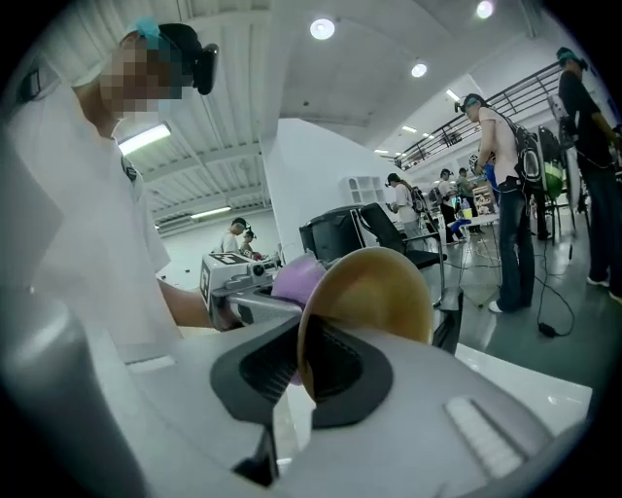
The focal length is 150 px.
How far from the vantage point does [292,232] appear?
1788 mm

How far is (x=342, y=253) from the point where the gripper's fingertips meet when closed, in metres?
1.343

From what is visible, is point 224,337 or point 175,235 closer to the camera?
point 224,337

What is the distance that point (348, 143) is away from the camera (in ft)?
9.642

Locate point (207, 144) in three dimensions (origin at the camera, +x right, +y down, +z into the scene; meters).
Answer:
(-1.536, -1.530, 1.739)

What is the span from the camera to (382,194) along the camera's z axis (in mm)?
2888

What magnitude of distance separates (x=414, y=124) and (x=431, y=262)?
22.247ft

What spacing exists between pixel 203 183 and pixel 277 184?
2234mm

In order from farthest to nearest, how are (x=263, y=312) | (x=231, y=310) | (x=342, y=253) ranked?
(x=342, y=253)
(x=231, y=310)
(x=263, y=312)

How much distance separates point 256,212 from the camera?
4.645 metres

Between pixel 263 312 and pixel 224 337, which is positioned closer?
pixel 224 337

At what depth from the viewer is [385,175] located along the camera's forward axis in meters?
3.095

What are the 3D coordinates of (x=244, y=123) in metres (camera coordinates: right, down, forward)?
(-0.885, -1.694, 1.619)

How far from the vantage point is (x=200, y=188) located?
113.86 inches

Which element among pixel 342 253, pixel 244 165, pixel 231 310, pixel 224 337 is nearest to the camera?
pixel 224 337

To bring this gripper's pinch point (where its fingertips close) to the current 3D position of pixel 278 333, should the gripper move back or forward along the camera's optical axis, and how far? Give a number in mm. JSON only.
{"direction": "back", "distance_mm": 29}

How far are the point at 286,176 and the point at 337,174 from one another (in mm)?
1438

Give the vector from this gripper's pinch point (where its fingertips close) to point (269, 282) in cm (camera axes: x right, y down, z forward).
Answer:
(-5.3, 0.7, 11.5)

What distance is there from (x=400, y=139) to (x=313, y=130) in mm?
5185

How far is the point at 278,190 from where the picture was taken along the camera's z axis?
1782mm

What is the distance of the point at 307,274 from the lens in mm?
145

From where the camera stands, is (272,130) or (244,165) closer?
(272,130)

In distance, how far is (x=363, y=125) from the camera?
17.040 feet

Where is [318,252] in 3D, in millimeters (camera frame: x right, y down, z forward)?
(124, 96, 1737)

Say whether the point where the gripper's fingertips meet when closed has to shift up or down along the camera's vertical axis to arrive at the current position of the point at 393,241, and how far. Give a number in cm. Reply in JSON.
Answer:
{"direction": "up", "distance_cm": 7.3}

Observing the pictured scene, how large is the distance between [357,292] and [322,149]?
10.898 ft

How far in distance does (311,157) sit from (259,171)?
1240mm
